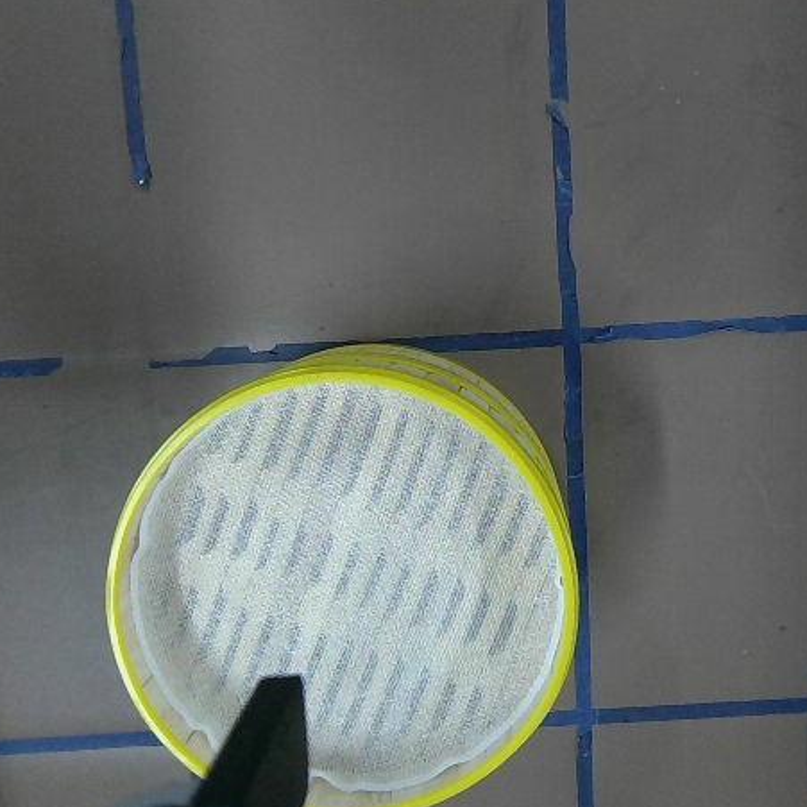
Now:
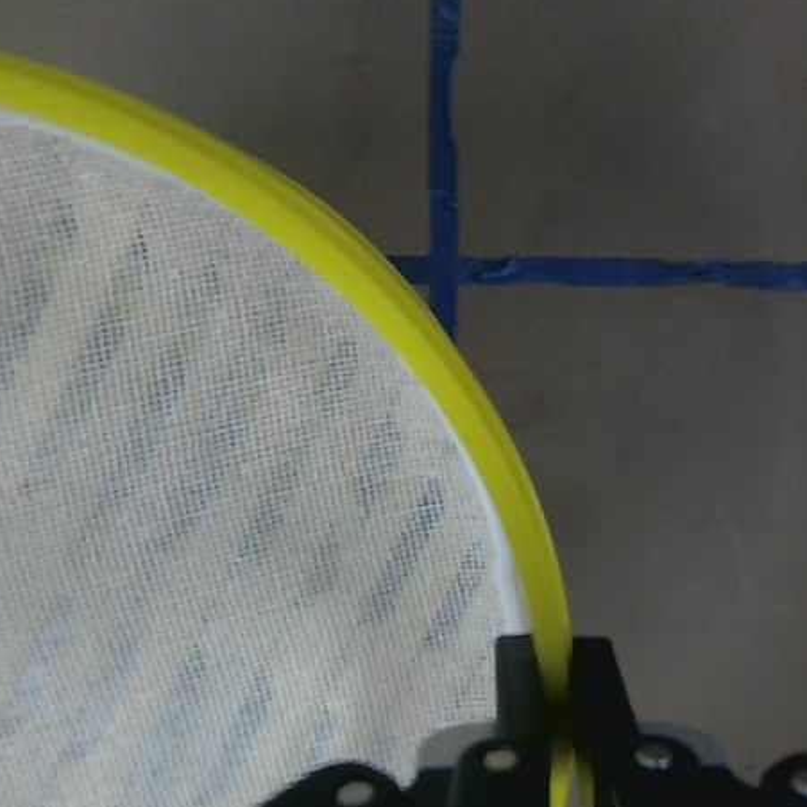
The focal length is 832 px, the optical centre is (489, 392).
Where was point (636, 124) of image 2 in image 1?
[679, 243]
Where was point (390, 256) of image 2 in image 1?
[541, 331]
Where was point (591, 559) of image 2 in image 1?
[672, 504]
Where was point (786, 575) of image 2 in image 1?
[793, 505]
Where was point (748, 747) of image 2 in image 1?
[779, 616]
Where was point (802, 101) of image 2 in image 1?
[776, 222]
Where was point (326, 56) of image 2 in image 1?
[497, 220]
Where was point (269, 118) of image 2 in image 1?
[466, 258]
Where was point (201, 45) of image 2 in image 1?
[426, 220]
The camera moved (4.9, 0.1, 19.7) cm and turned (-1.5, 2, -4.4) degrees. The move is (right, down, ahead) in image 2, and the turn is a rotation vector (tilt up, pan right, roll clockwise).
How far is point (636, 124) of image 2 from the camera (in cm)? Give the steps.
In image 1: (679, 243)
Lens distortion: small
Without the rotation = (679, 243) rotated by (1.5, -2, 4.4) degrees = (661, 236)
Parallax in y = 236 - 124 = 112 px
Pixels from centre = 236 - 392 = -156 px
Depth = (focal length * move down - pixels from centre * move ahead) / parallax = (832 * 0.1 - (-156) * 19.7) / 112 = (83.2 - (-3073.2)) / 112 = 3156.4 / 112 = 28.2 cm
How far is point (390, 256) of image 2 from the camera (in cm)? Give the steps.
In image 1: (541, 331)
Lens distortion: small
Without the rotation = (541, 331) rotated by (1.5, -2, 4.4) degrees = (517, 312)
Parallax in x = 517 - 390 = 127 px
Pixels from centre = 517 - 489 = 28 px
Depth = (focal length * move right - pixels from centre * move ahead) / parallax = (832 * 4.9 - 28 * 19.7) / 127 = (4076.8 - 551.6) / 127 = 3525.2 / 127 = 27.8 cm
